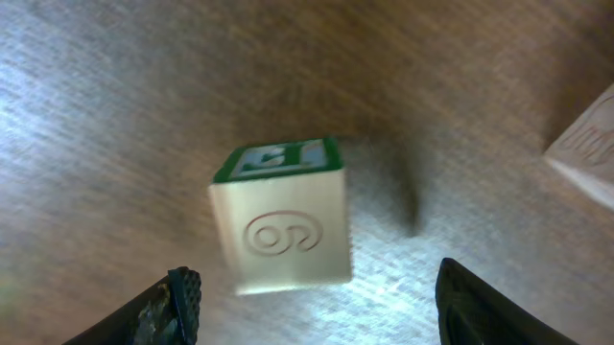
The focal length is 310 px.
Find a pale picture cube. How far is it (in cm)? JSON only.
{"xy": [278, 186], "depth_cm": 6.9}
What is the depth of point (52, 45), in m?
0.09
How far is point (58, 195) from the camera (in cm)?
10.2
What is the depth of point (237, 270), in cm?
7.6
